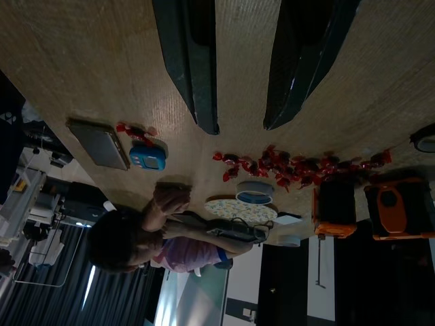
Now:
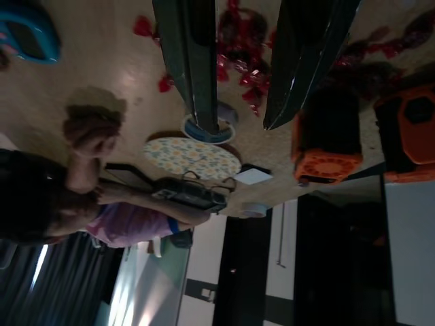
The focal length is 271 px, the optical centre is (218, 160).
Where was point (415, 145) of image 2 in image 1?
[386, 221]
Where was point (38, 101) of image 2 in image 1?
[138, 180]
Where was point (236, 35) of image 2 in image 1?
[272, 161]
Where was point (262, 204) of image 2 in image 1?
[296, 236]
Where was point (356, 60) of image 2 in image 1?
[346, 170]
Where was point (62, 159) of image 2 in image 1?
[139, 207]
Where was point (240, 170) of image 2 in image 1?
[277, 216]
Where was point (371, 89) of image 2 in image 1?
[360, 180]
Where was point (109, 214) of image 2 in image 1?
[169, 245]
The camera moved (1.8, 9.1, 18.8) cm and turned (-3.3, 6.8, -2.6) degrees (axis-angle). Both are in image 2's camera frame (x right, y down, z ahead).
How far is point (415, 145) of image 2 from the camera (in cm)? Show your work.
Same point in image 1: (386, 221)
Lens distortion: small
With the camera's turn undone = (386, 221) rotated by (3.3, -6.8, 2.6) degrees = (340, 208)
Shift in x = 340 - 415 = -75 px
Pixels from centre = 340 - 218 = 122 px
Depth = (focal length * move right - pixels from centre * move ahead) / shift = (271 * 1.8 - 122 * 18.8) / (-75) = (487.8 - 2293.6) / (-75) = -1805.8 / (-75) = 24.1 cm
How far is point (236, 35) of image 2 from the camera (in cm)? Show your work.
Same point in image 1: (272, 161)
Lens distortion: small
With the camera's turn undone = (272, 161) rotated by (3.3, -6.8, 2.6) degrees = (239, 147)
Shift in y = 147 - 35 = 112 px
Pixels from centre = 147 - 160 = -13 px
Depth = (focal length * move down - pixels from centre * move ahead) / shift = (271 * 9.1 - (-13) * 18.8) / 112 = (2466.1 - (-244.4)) / 112 = 2710.5 / 112 = 24.2 cm
